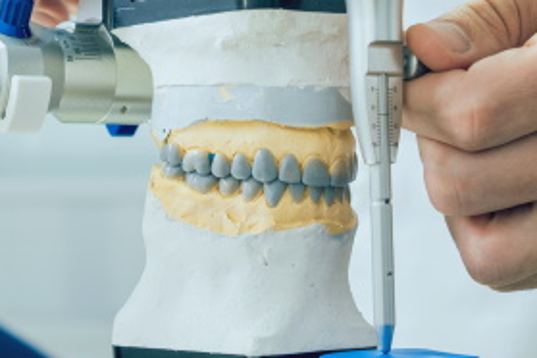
Depth to the plaster dental model seen at column 245, row 214, please. Approximately 20.9 inches
Find the depth of the dental articulator seen at column 206, row 206. Approximately 21.1 inches
Less than 9 inches between the lens and the white plaster base seen at column 241, row 291? No
At what distance from the camera does pixel column 511, row 33 appear? Approximately 20.5 inches
Can you tell how far pixel column 258, row 60 is from the camera? Approximately 20.7 inches
What is the depth value of pixel column 499, row 187? Approximately 20.4 inches
pixel column 176, row 333 further than 37 inches from cam No
How far is the dental articulator seen at column 206, row 206 away from the plaster dental model seen at column 245, row 214? Approximately 0.5 inches
